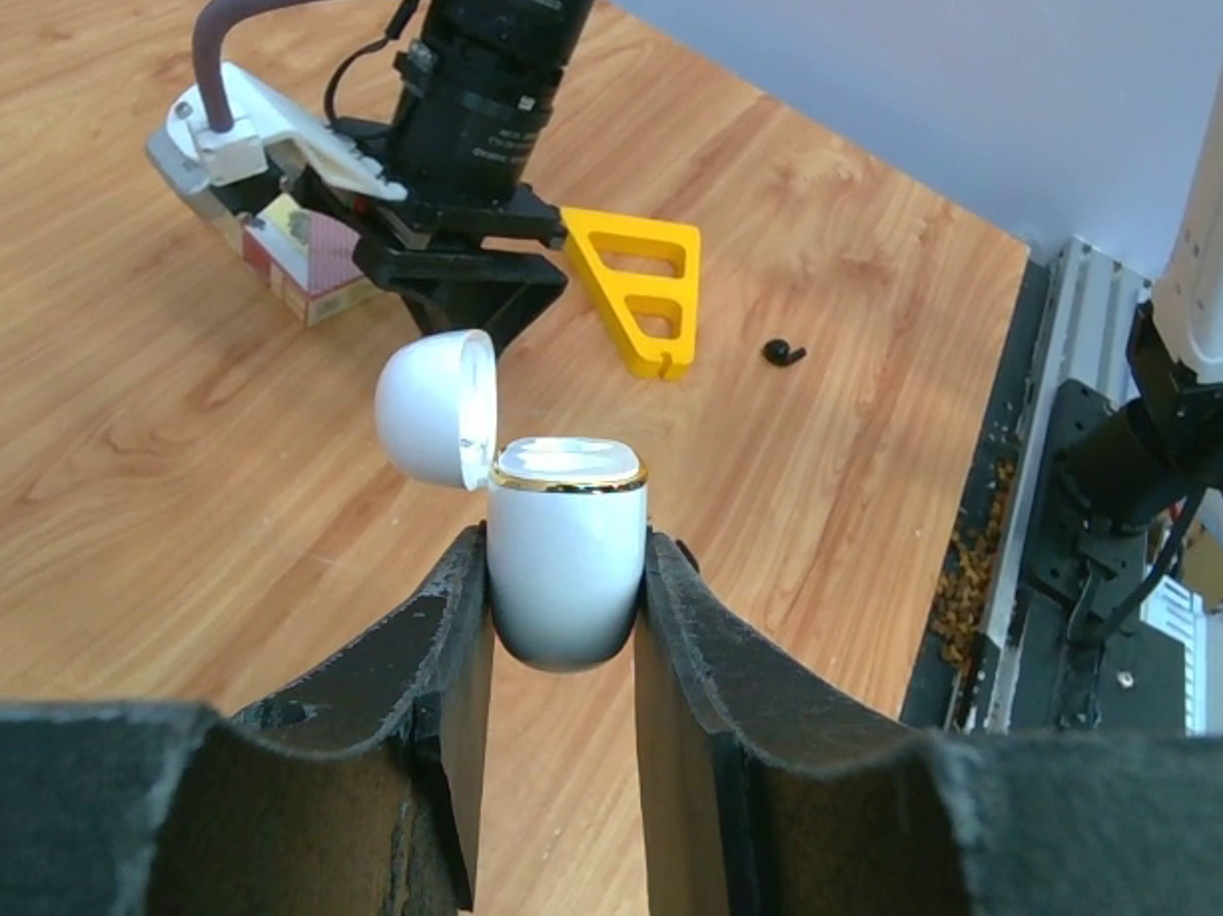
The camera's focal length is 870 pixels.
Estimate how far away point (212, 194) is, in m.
0.30
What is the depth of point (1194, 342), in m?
0.42
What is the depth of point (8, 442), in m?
0.37
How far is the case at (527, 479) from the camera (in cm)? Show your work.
True size: about 4.8 cm
Edge pixels: (439, 336), (625, 639)
Size in the image = sqrt((625 - 439)^2 + (639 - 336)^2) = 356 px
Depth = focal length * true size / size in the image = 870 * 4.8 / 356 = 11.7 cm
